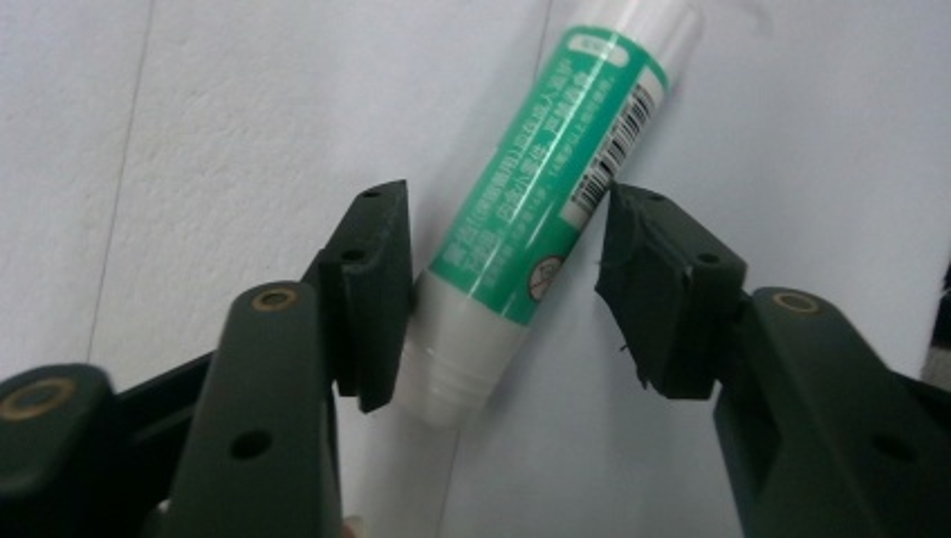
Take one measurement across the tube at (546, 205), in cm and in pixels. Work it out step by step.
Actual size ≈ 2.3 cm
Endpoints: (485, 169), (583, 227)
Size in pixels = √((583 − 485)² + (227 − 169)²) = 114 px
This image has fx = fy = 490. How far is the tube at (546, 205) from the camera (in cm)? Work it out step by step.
Depth = focal length × actual size ÷ size in pixels = 490 × 2.3 ÷ 114 = 9.9 cm
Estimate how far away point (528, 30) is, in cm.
11.6
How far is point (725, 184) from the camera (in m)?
0.117
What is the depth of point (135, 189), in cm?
11.8
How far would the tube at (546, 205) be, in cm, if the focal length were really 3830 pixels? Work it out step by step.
Depth = focal length × actual size ÷ size in pixels = 3830 × 2.3 ÷ 114 = 77.3 cm
